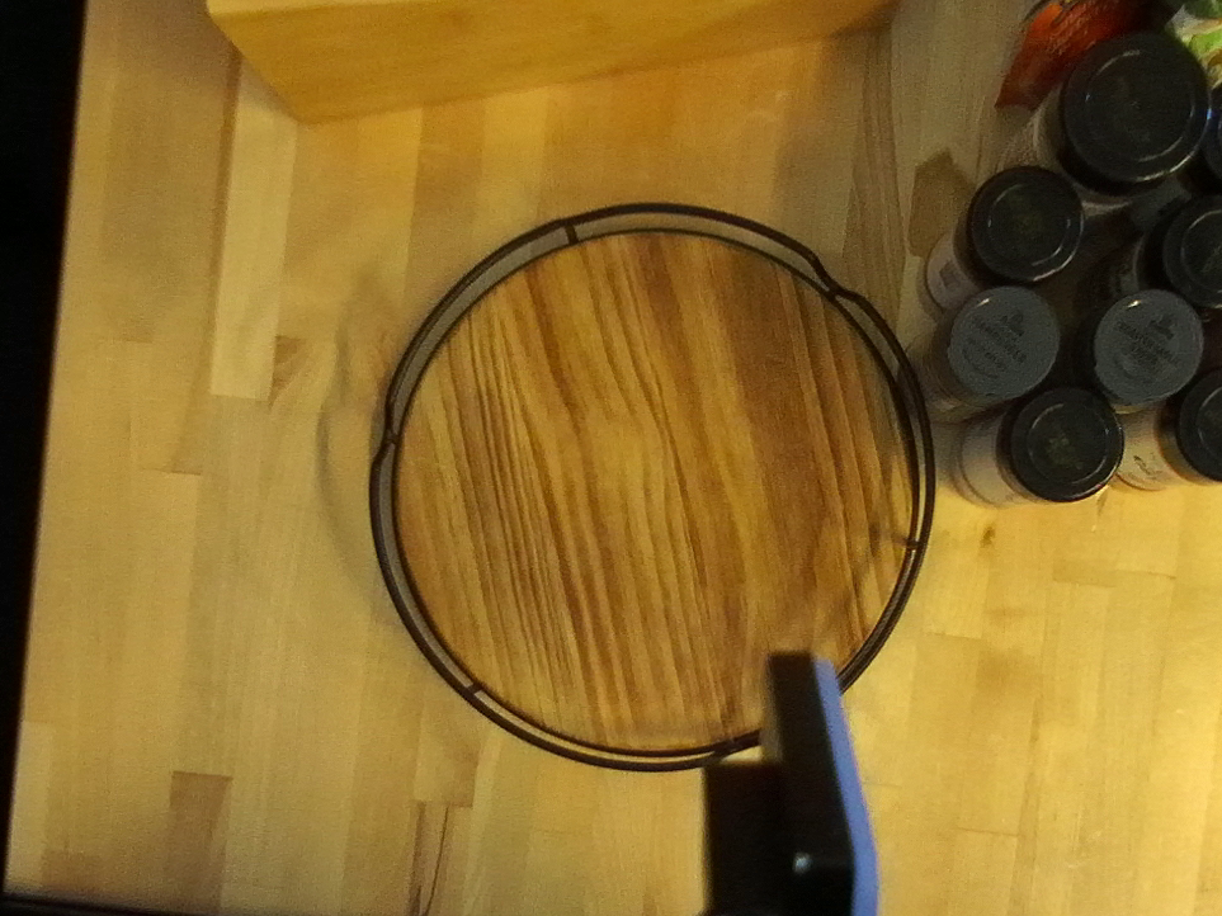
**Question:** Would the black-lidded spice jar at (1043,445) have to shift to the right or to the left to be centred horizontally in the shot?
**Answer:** left

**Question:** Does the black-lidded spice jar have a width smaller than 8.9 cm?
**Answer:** Yes.

